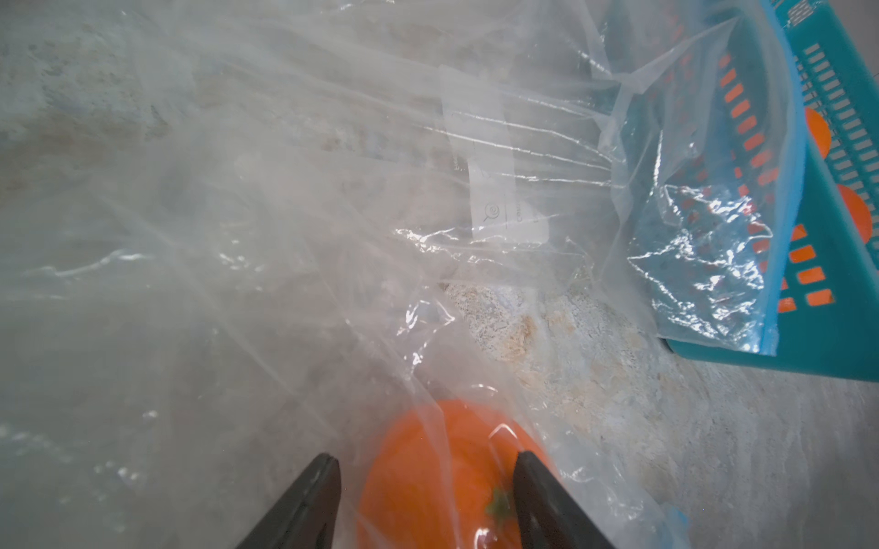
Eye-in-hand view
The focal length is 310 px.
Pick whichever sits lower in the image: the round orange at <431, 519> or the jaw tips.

the round orange at <431, 519>

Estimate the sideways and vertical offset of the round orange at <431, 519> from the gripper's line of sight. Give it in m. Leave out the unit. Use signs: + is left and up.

[0.000, -0.008]

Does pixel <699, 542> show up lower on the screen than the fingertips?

yes

